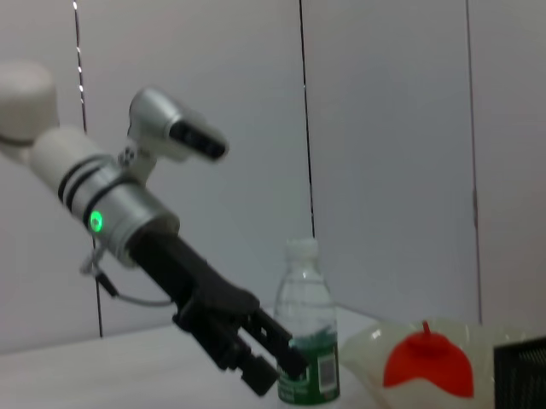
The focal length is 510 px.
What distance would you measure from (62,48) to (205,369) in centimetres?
53.5

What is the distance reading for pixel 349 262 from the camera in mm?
905

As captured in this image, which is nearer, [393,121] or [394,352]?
[394,352]

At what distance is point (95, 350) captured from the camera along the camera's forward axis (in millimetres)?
761

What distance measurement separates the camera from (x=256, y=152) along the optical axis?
953mm

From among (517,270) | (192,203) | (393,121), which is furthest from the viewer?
(192,203)

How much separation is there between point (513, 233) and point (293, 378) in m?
0.327

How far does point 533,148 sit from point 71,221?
656 mm

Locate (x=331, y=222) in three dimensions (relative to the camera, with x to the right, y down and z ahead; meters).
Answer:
(0.097, 0.032, 0.948)

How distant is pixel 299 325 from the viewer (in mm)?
464

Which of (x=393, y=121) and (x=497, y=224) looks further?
(x=393, y=121)

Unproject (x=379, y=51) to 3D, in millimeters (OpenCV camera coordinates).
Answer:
(152, -234, 788)

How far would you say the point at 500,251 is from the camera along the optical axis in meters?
0.614

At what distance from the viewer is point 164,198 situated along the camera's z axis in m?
0.877

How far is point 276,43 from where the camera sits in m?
0.972

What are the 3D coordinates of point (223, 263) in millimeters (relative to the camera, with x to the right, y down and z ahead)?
(-98, 104, 925)

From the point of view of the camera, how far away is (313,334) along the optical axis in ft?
1.514

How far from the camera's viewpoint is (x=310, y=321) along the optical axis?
0.464m

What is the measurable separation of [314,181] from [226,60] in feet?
0.900

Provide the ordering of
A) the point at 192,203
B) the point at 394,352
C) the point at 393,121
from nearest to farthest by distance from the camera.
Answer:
the point at 394,352
the point at 393,121
the point at 192,203

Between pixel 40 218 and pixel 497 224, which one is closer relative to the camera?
pixel 497 224

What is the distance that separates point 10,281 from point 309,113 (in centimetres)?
58.1

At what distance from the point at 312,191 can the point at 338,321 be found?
0.269 metres
